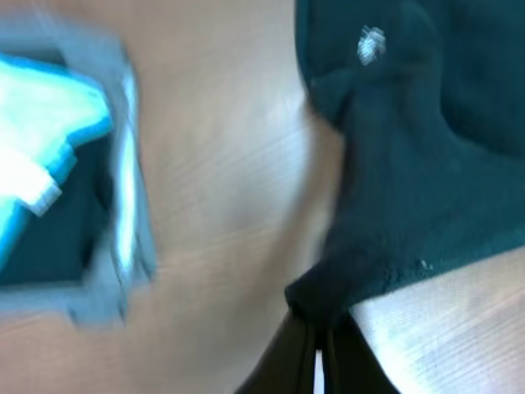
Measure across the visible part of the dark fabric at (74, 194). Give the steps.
True size ≈ 13.7 cm
Endpoints: (33, 284), (101, 138)
Apparent size = √((101 - 33)² + (284 - 138)²) = 161 px
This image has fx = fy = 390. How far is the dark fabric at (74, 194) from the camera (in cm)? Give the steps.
Depth = focal length · true size / apparent size = 390 · 13.7 / 161 = 33.2 cm
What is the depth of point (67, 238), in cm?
33.3
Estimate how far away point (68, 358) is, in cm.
41.9
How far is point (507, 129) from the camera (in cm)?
46.9
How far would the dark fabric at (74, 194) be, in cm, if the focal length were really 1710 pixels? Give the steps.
Depth = focal length · true size / apparent size = 1710 · 13.7 / 161 = 145.5 cm
